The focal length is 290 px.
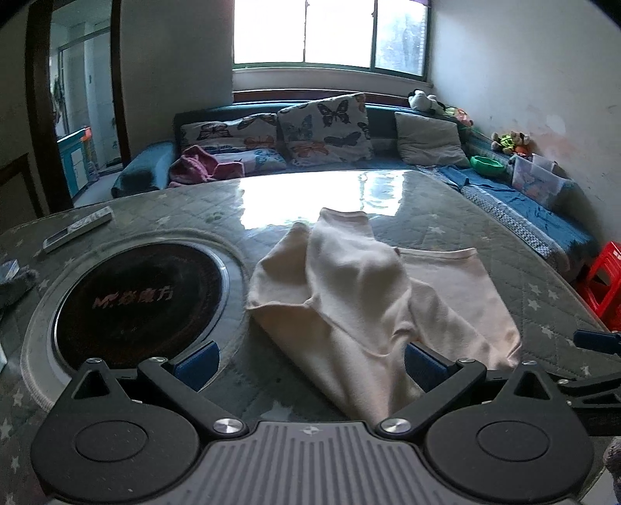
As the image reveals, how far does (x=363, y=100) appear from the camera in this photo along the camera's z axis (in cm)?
169.0

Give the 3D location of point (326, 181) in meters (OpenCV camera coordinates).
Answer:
(0.029, -0.187, 0.568)

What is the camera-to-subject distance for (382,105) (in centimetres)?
197.8

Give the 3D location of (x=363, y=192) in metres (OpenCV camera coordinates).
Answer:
(0.096, -0.152, 0.526)

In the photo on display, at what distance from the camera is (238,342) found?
0.825 ft

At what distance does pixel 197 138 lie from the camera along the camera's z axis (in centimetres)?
151.6

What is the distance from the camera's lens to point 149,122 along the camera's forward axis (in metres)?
1.523

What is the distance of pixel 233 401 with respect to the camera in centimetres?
20.5

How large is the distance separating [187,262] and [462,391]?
1.137 feet

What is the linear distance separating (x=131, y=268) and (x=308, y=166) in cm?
152.0

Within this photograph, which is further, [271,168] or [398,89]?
[398,89]

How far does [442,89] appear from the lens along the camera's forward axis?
2292mm

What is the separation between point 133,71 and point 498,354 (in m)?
2.213

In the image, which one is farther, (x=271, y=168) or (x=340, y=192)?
(x=271, y=168)

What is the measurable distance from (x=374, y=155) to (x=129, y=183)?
1596 millimetres

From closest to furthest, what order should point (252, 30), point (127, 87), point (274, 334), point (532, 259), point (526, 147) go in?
1. point (274, 334)
2. point (532, 259)
3. point (127, 87)
4. point (526, 147)
5. point (252, 30)

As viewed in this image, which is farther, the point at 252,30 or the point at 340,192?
the point at 252,30

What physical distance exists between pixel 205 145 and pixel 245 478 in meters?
1.785

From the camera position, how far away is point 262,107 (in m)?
1.646

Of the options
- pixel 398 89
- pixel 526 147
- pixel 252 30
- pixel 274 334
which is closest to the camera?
pixel 274 334

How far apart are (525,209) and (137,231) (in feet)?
5.943

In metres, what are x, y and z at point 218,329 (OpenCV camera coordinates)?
(-0.090, 0.054, 0.264)

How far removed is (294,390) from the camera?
21.6cm
